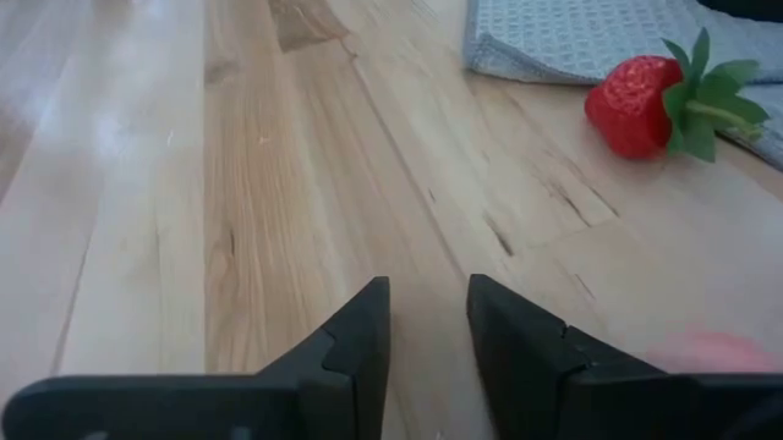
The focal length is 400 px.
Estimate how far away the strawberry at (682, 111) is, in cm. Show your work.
Actual span ~ 3.6 cm
Edge pixels: (655, 56), (708, 161)
Span in the image = sqrt((708 - 655)**2 + (161 - 56)**2) = 118 px
Depth = focal length * actual span / span in the image = 400 * 3.6 / 118 = 12.2 cm
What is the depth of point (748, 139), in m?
0.129
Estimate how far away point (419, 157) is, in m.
0.151
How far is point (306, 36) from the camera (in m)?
0.224
